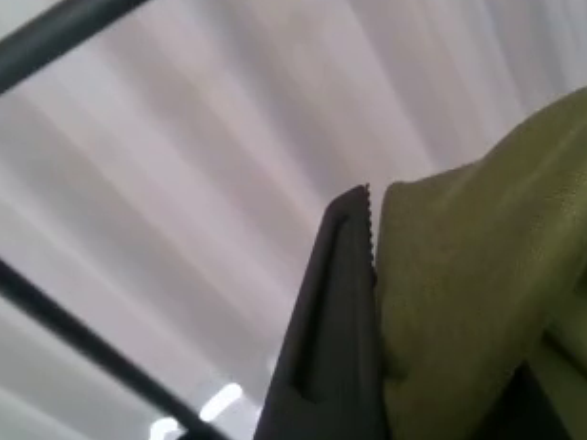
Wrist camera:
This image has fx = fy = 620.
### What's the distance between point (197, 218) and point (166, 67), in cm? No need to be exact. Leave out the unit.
32

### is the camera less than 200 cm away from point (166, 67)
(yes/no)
Yes

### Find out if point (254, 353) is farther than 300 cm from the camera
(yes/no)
No

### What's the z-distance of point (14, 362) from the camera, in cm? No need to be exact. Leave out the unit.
137

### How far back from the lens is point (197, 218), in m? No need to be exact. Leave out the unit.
1.24

